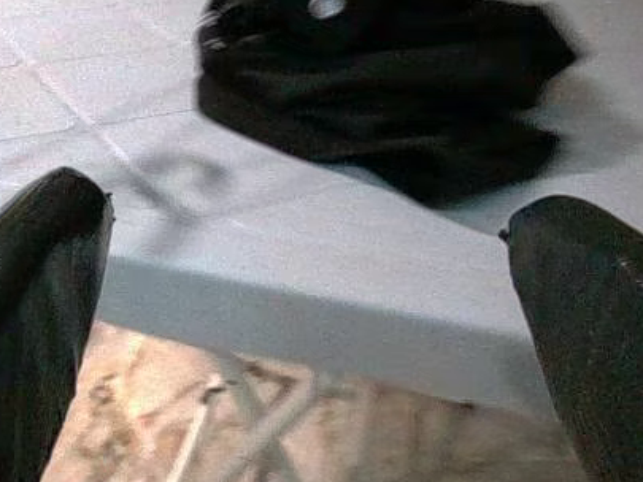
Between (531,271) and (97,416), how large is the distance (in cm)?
106.7

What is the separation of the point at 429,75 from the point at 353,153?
49 millimetres

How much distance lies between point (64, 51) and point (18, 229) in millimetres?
389

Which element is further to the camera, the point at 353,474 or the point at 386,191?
the point at 353,474

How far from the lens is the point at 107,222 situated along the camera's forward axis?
98 mm

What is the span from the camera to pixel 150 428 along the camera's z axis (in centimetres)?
104.3

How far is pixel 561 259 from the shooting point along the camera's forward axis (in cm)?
9.3

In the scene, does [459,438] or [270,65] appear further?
[459,438]

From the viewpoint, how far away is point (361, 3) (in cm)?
29.8

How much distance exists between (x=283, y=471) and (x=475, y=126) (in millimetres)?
778

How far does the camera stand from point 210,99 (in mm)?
341

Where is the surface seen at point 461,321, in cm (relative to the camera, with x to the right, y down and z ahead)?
(4.8, 2.7, 23.3)

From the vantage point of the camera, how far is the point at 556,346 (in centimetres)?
9.5

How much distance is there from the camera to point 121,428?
1.037m

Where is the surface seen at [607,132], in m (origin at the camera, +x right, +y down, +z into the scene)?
(0.158, -0.061, 0.373)

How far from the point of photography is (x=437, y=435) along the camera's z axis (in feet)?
3.558

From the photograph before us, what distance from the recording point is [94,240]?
0.090m

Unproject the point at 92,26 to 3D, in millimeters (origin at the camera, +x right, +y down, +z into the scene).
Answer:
(-173, -163, 462)

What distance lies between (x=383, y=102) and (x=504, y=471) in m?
0.886

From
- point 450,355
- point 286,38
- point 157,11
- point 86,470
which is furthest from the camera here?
point 86,470

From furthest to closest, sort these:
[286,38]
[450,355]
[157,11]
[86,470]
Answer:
[86,470] → [157,11] → [286,38] → [450,355]

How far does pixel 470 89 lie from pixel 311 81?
72mm
